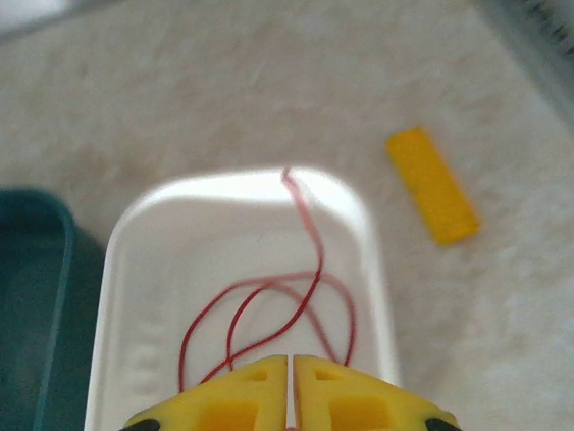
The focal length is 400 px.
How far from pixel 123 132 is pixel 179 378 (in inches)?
8.69

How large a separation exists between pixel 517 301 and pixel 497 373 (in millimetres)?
49

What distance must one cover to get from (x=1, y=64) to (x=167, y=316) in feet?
1.12

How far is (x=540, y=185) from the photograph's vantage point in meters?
0.29

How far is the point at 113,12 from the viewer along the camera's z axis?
427mm

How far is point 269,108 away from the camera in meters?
0.35

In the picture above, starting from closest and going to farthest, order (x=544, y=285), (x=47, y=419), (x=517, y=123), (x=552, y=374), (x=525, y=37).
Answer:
1. (x=47, y=419)
2. (x=552, y=374)
3. (x=544, y=285)
4. (x=517, y=123)
5. (x=525, y=37)

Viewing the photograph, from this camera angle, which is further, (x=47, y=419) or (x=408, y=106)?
(x=408, y=106)

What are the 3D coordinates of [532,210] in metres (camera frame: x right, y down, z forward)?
(0.175, -0.003, 0.285)

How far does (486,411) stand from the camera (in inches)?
9.47

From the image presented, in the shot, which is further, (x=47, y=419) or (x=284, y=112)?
(x=284, y=112)

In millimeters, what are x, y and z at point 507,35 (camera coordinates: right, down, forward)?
(194, -158, 355)

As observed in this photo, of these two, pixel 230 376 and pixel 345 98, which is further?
pixel 345 98

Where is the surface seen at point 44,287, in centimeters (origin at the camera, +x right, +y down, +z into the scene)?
(-18.9, 5.6, 30.7)

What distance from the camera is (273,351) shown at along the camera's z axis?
0.27 metres

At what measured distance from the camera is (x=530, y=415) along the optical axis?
237 mm

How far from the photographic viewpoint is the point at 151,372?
0.26 m

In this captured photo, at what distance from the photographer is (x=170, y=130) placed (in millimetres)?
356

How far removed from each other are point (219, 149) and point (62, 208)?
131 mm

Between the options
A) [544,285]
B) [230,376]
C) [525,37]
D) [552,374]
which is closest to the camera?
[230,376]

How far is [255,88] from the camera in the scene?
0.36m

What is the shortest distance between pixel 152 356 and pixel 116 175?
161 mm

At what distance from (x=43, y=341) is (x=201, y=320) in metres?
0.12
